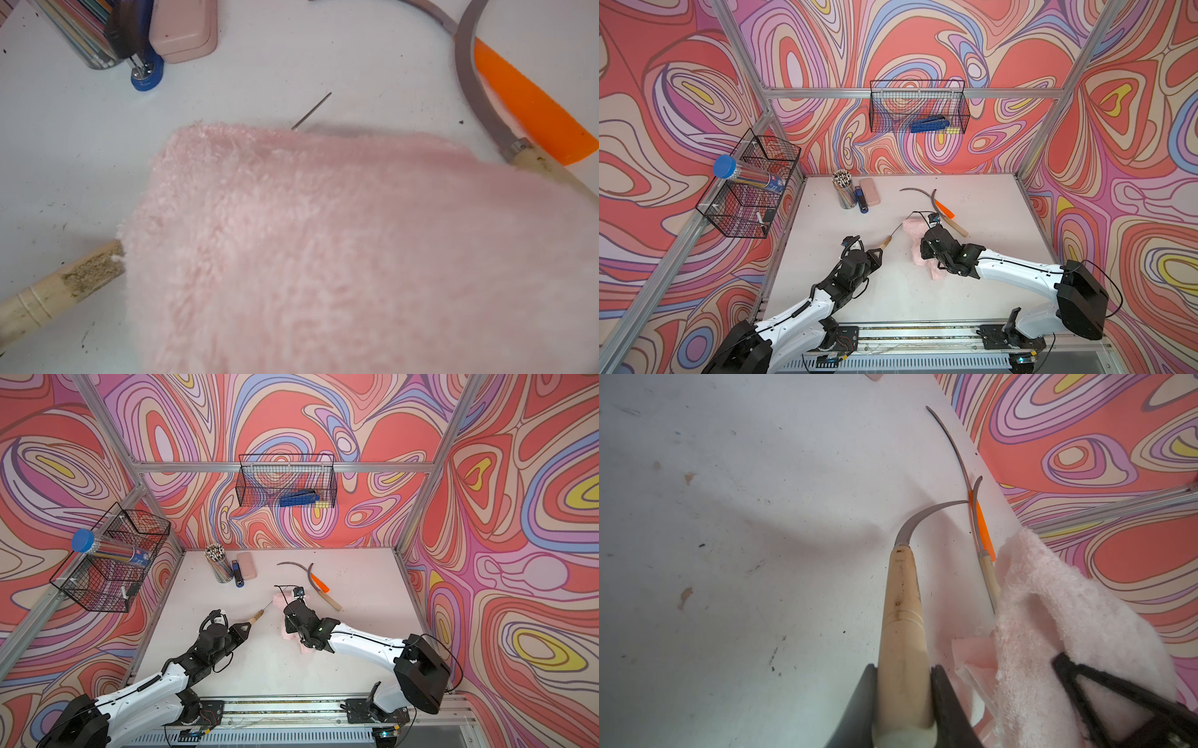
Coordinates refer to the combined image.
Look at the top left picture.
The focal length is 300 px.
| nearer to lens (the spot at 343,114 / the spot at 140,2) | The spot at 343,114. |
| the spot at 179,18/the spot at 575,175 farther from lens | The spot at 179,18. |
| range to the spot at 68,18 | 0.325 m. |
